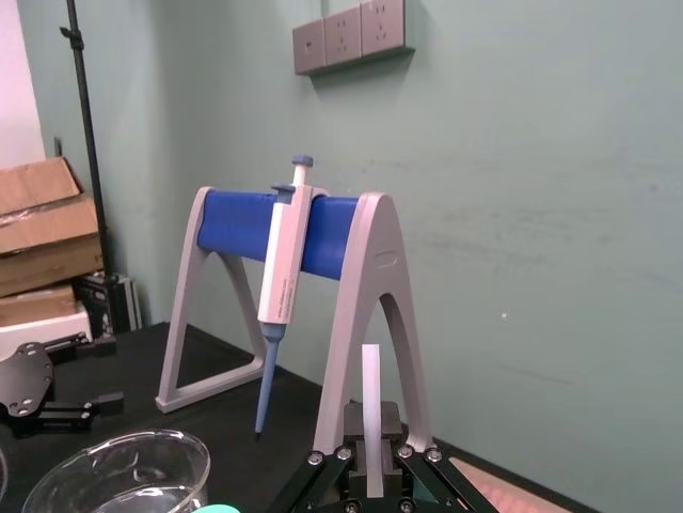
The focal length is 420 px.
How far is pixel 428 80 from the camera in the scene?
2.285 feet

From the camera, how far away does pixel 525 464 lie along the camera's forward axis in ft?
2.310

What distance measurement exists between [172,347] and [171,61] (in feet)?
3.354

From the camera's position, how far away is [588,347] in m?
0.605

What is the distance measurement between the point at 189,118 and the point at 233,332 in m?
0.638

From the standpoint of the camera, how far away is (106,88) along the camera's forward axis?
154.4cm

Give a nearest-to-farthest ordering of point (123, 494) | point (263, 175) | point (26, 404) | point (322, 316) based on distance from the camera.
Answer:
1. point (123, 494)
2. point (26, 404)
3. point (322, 316)
4. point (263, 175)

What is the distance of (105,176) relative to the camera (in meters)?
1.700

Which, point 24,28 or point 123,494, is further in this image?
point 24,28

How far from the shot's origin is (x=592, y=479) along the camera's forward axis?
63.4 centimetres

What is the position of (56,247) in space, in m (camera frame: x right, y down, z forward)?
(-1.108, -0.061, 1.594)

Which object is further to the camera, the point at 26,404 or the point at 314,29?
the point at 314,29

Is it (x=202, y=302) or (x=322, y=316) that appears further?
(x=202, y=302)

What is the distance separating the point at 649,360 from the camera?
1.827 feet

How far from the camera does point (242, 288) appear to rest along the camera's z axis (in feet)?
1.913

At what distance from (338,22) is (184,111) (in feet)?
2.137

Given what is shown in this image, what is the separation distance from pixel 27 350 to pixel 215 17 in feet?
3.140

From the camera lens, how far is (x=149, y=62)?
1295 mm

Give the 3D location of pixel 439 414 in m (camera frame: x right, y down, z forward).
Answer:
(0.180, 0.290, 0.805)

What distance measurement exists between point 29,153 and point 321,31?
2.176 m

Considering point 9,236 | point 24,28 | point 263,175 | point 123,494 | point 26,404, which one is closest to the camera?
point 123,494

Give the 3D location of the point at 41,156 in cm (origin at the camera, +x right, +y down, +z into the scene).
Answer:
(-164.1, -57.5, 224.3)

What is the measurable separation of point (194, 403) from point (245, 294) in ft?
0.514
